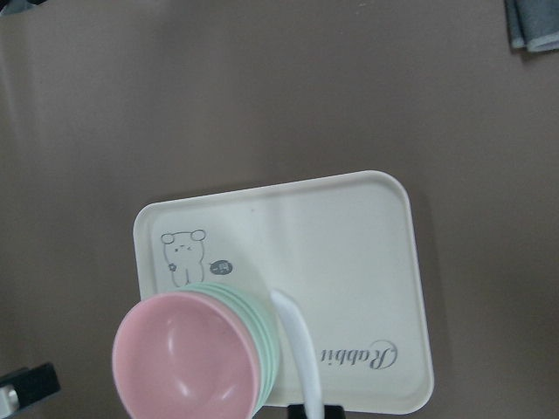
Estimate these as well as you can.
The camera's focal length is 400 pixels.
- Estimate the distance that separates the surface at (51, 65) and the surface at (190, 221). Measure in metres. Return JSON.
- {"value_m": 0.29}
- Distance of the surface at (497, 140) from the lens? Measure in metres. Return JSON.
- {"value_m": 0.34}
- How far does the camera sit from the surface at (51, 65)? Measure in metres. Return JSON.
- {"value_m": 0.53}
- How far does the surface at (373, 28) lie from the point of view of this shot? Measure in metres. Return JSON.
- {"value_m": 0.37}
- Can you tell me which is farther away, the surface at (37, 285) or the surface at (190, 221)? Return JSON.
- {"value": "surface at (37, 285)"}
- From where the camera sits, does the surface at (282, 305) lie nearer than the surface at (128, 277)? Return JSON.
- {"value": true}
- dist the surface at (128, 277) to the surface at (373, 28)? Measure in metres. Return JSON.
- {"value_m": 0.38}
